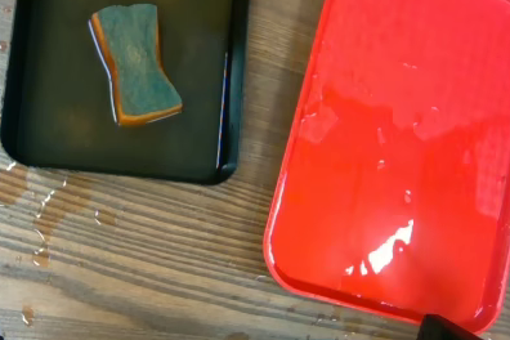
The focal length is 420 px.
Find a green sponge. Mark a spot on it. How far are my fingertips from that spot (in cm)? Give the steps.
Where the fingertips would meet: at (203, 338), depth ≈ 9.5 cm
Green sponge: at (146, 98), depth ≈ 34.2 cm
Ahead = object depth - fingertip depth = 34.2 - 9.5 = 24.7 cm
Right of the fingertips ≈ -5.0 cm
Down from the fingertips ≈ -10.9 cm
Distance = √(ahead² + right² + down²) = √(24.7² + (-5.0)² + (-10.9)²) = 27.5 cm
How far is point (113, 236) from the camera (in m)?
0.360
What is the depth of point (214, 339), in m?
0.381
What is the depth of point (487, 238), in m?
0.468
